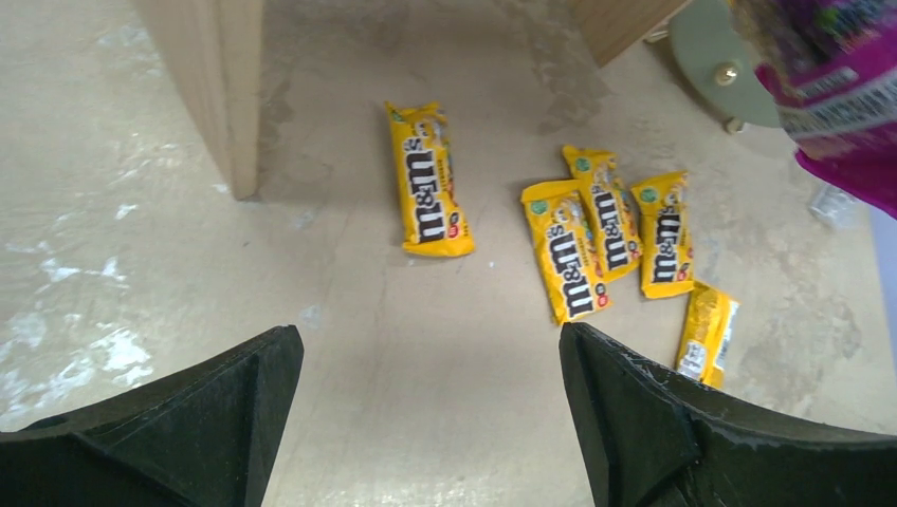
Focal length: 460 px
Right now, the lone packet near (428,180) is 21.4 centimetres from the gripper tips.
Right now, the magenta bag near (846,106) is 14.0 centimetres from the gripper tips.
